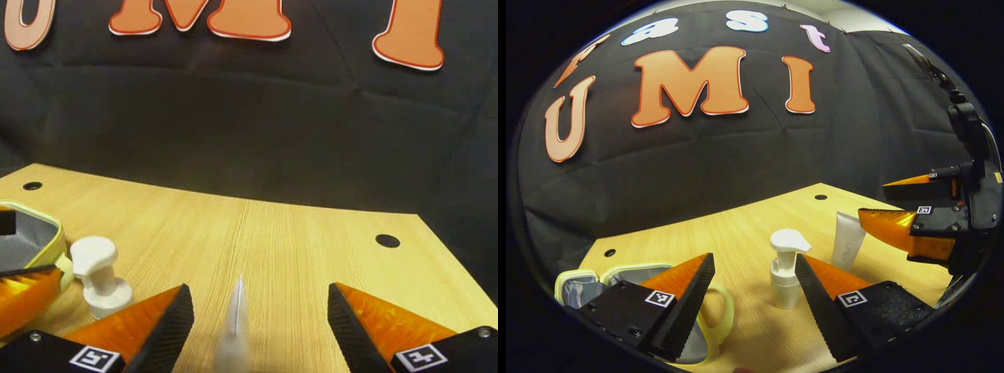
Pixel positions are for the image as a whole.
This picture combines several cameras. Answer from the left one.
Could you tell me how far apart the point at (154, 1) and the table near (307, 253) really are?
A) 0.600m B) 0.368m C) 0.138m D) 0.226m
A)

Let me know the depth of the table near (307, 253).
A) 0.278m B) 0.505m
B)

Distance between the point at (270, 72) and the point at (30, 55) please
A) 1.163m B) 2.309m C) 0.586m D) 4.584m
C)

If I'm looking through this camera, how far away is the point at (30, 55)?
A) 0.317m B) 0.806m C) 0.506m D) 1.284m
C)

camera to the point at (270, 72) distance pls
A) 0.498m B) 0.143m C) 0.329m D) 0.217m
A)

